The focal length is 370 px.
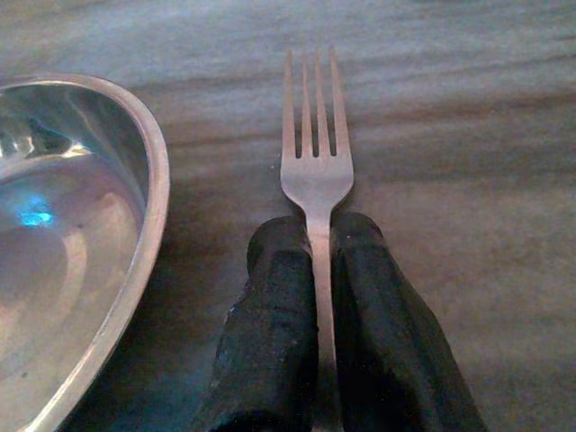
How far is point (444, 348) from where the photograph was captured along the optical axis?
0.063 m

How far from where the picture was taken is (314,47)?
14.9 centimetres

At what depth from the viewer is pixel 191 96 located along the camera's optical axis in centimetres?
14.5

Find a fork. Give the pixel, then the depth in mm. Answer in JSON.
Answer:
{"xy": [315, 161], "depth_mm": 117}

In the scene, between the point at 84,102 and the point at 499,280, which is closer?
the point at 499,280

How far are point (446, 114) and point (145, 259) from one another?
0.332ft

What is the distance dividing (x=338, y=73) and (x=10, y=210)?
0.127m

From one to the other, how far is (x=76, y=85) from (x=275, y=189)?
0.074 metres

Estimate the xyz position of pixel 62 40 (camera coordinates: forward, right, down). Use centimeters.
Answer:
(19.1, -11.9, -8.9)

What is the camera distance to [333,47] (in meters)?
0.147

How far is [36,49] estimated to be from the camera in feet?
0.622

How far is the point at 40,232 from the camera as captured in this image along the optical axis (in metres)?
0.119

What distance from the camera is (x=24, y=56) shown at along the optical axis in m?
0.188

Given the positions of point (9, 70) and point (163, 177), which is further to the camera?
point (9, 70)

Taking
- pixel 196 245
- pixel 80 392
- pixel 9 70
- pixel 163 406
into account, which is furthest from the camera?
pixel 9 70

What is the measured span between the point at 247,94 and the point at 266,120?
0.058 feet

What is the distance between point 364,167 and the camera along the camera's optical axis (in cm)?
11.2

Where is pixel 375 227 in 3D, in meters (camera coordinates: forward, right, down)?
(0.097, 0.024, 0.005)
